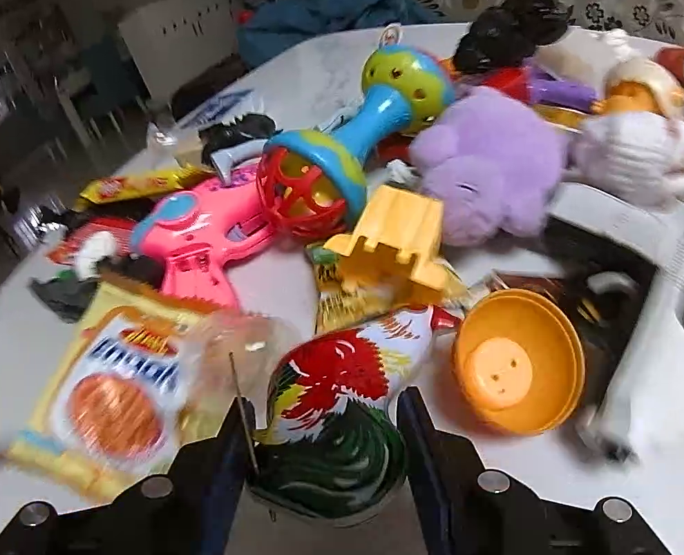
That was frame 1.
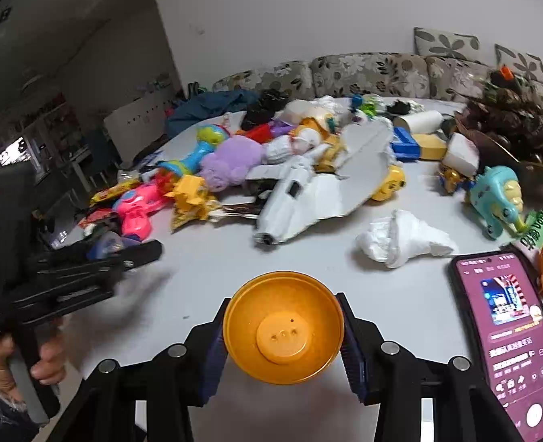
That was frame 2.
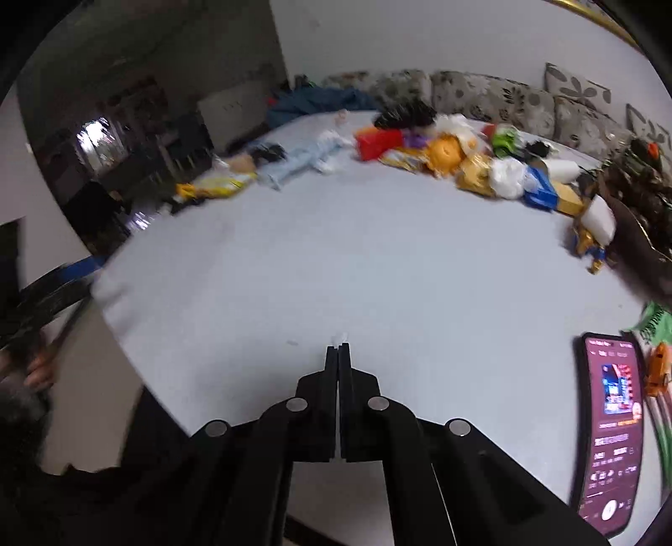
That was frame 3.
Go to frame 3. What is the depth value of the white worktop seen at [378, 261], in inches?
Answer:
8.6 inches
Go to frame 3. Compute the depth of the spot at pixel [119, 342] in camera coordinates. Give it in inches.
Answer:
8.4 inches
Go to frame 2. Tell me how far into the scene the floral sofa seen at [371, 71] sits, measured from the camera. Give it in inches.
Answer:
50.3 inches
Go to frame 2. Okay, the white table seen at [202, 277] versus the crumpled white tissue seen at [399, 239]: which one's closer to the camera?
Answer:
The crumpled white tissue
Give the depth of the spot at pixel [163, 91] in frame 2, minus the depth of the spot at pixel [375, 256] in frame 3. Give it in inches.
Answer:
108.7 inches
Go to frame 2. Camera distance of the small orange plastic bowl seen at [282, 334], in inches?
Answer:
3.6 inches
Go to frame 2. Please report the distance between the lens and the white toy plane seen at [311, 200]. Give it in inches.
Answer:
9.2 inches
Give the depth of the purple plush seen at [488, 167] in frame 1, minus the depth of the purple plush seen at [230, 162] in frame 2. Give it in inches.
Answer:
-5.0 inches
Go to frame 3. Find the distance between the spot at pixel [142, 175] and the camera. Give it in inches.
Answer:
118.4 inches
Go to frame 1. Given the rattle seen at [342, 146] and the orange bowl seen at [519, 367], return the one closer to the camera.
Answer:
The orange bowl
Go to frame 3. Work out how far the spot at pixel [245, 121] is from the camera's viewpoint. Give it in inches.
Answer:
99.7 inches
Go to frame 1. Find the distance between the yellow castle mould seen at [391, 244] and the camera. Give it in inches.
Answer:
5.8 inches
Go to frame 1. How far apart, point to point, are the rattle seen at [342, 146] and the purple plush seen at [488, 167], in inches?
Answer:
2.9 inches
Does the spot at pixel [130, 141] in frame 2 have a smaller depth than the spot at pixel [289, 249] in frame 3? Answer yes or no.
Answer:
No
